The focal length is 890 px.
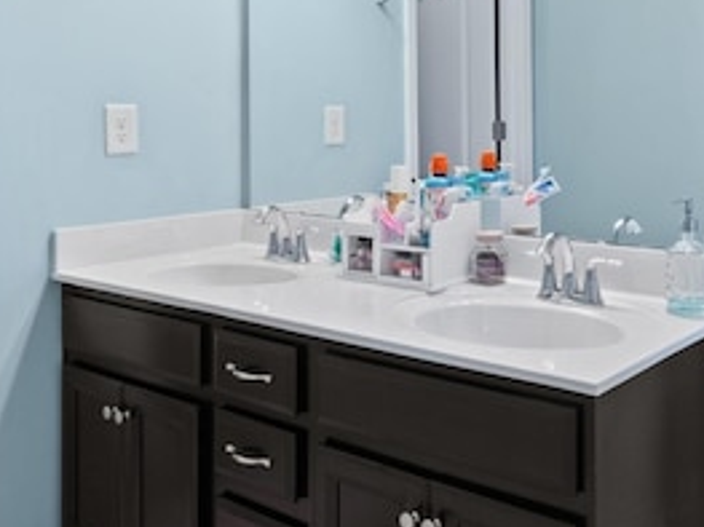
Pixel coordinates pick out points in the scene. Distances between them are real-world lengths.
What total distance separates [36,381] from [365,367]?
1151 millimetres

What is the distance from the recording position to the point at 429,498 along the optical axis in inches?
61.4

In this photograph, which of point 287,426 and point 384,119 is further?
point 384,119

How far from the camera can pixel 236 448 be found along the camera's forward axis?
1.95m

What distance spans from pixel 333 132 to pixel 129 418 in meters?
0.87

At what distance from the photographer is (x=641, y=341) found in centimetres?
150

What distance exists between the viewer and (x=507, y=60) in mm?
2028

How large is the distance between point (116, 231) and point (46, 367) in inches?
14.6

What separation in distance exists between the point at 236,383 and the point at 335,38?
3.36ft

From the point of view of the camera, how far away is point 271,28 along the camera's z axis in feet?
8.65

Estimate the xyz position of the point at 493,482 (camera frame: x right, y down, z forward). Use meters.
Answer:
(0.23, 0.35, 1.47)

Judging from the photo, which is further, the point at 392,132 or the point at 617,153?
the point at 392,132

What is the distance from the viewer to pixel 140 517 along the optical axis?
2.26 meters

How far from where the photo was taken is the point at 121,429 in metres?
2.28

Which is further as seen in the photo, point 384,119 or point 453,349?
point 384,119

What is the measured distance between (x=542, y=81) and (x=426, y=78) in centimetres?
35

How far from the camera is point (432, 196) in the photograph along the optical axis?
202 cm

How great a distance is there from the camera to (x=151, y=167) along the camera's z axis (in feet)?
8.42

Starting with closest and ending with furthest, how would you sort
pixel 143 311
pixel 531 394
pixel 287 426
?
pixel 531 394, pixel 287 426, pixel 143 311

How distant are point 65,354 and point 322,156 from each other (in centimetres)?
81

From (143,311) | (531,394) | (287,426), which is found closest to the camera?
(531,394)

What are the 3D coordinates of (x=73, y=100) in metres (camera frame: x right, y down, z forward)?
(-0.69, -0.43, 2.39)

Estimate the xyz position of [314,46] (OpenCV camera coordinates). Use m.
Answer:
(-0.10, -0.62, 2.53)
